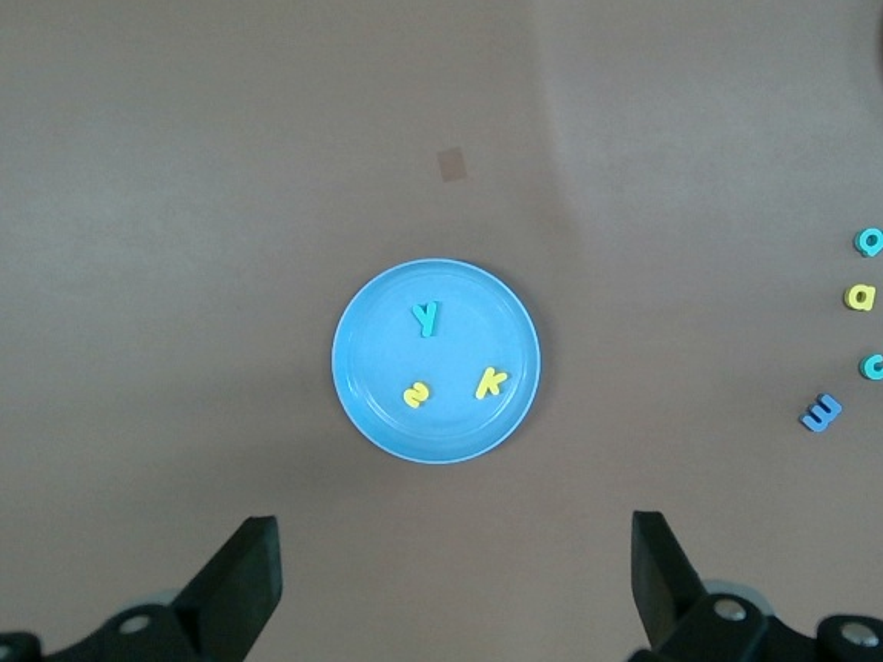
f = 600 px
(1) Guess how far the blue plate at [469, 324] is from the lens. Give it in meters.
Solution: The depth is 0.583 m.
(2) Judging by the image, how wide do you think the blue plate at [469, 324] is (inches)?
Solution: 7.8 in or so.
